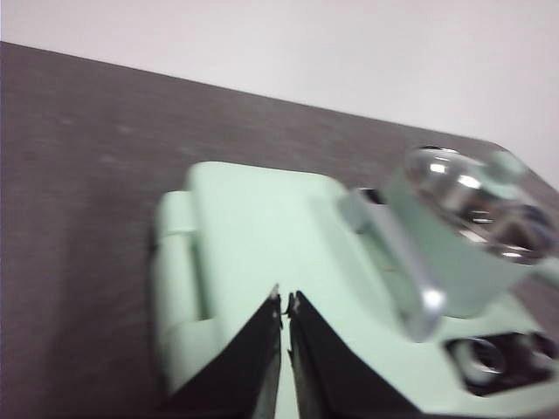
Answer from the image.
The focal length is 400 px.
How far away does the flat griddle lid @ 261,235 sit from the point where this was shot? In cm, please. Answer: Roughly 31.2 cm
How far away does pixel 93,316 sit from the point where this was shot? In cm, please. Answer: Roughly 30.8 cm
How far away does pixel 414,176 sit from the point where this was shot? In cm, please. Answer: Roughly 35.5 cm
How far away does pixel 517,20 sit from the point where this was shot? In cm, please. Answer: Roughly 82.7 cm
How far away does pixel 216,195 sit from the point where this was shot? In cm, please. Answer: Roughly 33.2 cm
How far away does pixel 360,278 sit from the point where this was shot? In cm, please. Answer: Roughly 31.1 cm
